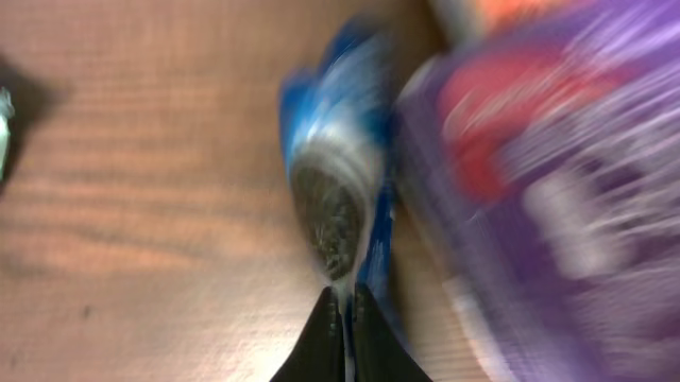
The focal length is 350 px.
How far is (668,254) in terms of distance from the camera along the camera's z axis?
3.76 inches

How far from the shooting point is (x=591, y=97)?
0.10 meters

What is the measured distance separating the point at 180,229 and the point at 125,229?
0.086ft

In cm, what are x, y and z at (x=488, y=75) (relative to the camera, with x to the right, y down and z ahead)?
(4.7, -3.6, 10.8)

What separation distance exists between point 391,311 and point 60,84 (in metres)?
0.20

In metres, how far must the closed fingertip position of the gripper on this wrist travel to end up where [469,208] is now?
0.05

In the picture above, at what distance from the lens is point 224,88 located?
0.552 ft

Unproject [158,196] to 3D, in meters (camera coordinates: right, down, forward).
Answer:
(-0.085, 0.003, 0.163)

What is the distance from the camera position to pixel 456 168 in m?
0.11

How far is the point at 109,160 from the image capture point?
0.17 meters

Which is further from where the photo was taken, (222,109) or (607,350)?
(222,109)

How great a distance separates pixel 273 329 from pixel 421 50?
14.9cm

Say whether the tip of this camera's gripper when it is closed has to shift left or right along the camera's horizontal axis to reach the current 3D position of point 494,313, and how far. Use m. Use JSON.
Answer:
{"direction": "right", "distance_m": 0.047}

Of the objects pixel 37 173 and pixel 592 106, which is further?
pixel 37 173

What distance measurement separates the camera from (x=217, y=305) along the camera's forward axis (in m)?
0.16

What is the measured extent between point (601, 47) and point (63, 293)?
9.23 inches

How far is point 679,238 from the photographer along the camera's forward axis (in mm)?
96

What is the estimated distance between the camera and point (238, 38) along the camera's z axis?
6.74 inches

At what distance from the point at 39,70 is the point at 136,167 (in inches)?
2.87

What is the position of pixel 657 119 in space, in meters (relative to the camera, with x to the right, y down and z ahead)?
(0.094, -0.021, 0.100)

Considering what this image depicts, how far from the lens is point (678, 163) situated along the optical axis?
0.321 ft

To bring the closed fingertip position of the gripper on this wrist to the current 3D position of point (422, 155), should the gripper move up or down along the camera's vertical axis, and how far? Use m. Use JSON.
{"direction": "up", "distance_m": 0.046}

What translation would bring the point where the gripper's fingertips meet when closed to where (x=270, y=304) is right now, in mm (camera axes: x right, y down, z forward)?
(-30, 17, 61)

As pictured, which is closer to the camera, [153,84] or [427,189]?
[427,189]

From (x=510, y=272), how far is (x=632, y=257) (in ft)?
0.11
